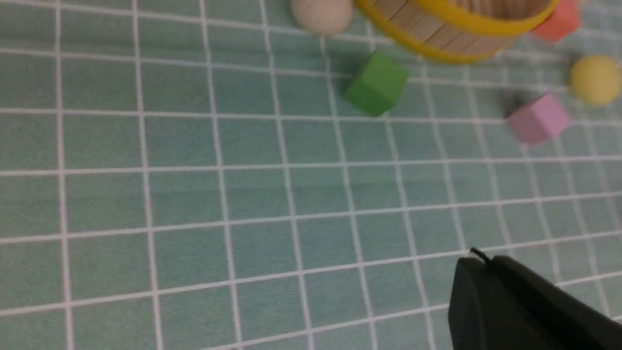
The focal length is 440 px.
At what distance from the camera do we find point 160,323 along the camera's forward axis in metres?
0.27

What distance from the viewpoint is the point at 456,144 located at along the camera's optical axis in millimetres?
388

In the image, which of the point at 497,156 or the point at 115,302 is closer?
the point at 115,302

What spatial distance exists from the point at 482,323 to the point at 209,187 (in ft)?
0.78

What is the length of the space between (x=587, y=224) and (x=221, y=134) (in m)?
0.35

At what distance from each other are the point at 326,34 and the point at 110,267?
24.0 centimetres

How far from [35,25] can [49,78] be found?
0.04 metres

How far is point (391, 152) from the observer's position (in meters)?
0.36

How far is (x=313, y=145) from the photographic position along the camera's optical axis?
1.109 feet

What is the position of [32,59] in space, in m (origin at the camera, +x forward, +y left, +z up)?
(0.281, 0.179, 0.077)

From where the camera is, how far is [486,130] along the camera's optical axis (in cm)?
40.5

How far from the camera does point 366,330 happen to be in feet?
1.04

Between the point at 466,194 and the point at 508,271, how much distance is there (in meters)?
0.29

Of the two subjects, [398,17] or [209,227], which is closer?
[209,227]

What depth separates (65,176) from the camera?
0.887 ft

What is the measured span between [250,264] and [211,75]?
0.459ft

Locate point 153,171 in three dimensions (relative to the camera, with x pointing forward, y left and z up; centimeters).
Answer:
(28.9, 10.5, 0.6)

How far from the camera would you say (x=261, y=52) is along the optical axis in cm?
34.2

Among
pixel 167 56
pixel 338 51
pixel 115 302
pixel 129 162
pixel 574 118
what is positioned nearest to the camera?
pixel 115 302

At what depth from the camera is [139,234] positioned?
277 millimetres

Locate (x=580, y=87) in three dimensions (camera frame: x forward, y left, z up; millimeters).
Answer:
(450, -273, 95)

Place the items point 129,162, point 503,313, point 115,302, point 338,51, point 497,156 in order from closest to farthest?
point 503,313 < point 115,302 < point 129,162 < point 338,51 < point 497,156

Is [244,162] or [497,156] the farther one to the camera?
[497,156]
